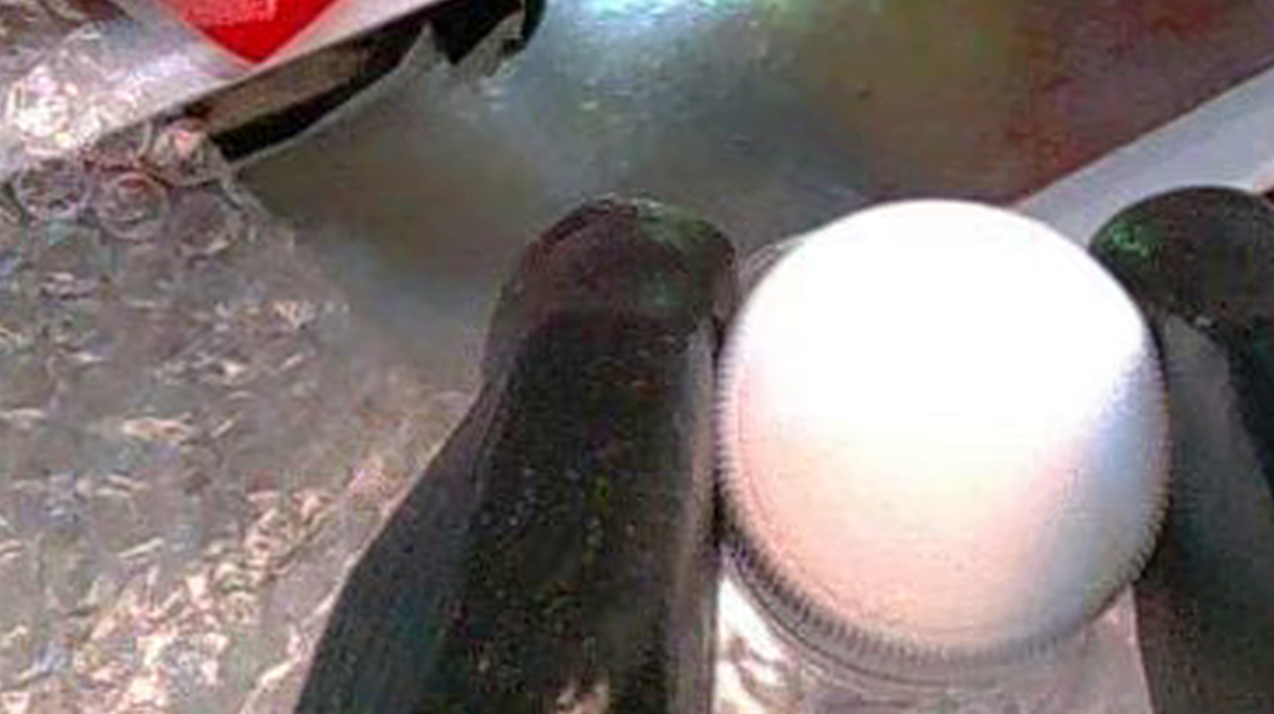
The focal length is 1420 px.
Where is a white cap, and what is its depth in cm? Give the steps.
Position in the image: (939, 383)
Endpoints: (930, 206), (953, 664)
Size in pixels = sqrt((953 - 930)^2 + (664 - 206)^2) = 459 px
Physical size: about 2.7 cm
Depth = focal length * physical size / size in pixels = 1420 * 2.7 / 459 = 8.4 cm
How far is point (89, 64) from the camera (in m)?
0.194
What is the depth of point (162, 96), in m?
0.201
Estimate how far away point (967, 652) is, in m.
0.080
